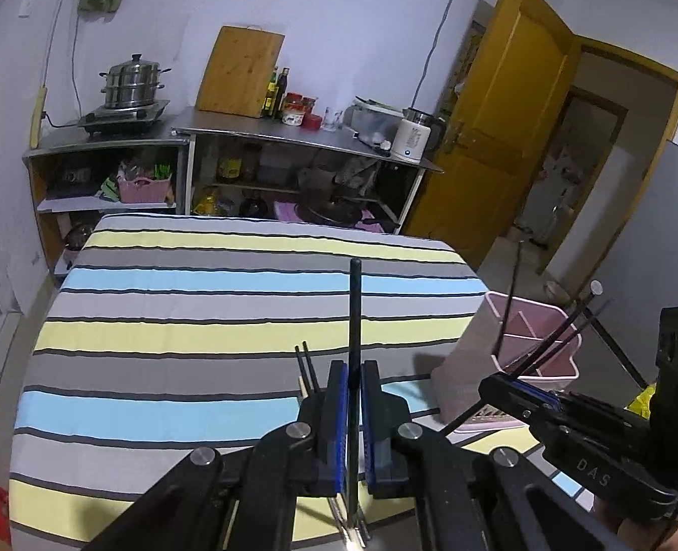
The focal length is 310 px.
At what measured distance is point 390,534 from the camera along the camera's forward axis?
0.666ft

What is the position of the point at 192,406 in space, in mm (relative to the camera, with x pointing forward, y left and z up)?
(260, 146, -126)

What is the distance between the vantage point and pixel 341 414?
0.085m

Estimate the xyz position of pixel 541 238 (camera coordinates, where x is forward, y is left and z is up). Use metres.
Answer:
(3.393, -2.637, 0.517)

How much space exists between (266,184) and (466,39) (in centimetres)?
146.6

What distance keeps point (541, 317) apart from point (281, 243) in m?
0.425

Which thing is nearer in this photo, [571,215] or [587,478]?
[587,478]

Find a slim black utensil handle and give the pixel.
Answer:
(356, 319)

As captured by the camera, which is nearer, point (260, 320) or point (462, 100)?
point (260, 320)

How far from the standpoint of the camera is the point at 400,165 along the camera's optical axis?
1.650m

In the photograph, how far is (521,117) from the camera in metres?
1.394

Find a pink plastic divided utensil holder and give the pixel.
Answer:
[556, 339]

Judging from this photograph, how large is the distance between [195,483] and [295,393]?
0.265 meters

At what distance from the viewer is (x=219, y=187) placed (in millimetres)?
1403

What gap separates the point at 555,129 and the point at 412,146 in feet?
8.824

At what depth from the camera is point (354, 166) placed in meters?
1.508

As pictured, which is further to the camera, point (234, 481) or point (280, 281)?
point (280, 281)

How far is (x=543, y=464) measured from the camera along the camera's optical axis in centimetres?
28.1

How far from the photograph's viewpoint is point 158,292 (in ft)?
1.174
